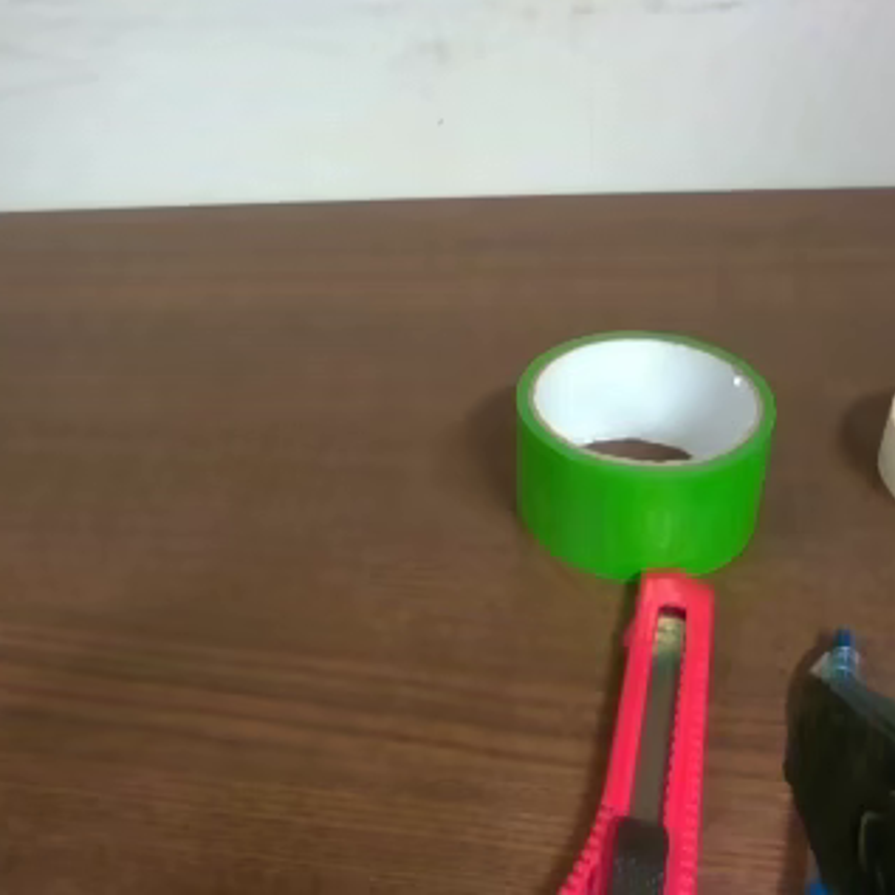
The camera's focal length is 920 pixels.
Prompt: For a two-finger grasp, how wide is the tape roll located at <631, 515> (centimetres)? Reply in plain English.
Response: The tape roll located at <631, 515>: about 8.2 centimetres.

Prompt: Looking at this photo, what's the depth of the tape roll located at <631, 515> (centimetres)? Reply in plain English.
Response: 30.7 centimetres.

